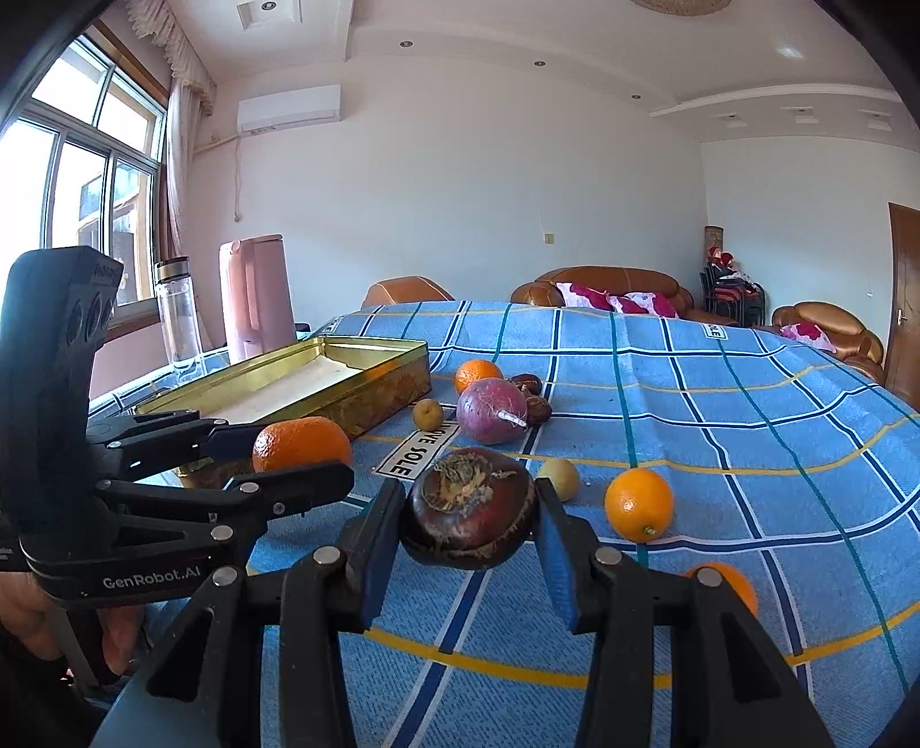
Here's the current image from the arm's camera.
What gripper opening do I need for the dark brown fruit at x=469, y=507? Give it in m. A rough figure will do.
0.04

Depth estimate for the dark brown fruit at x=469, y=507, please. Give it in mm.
98

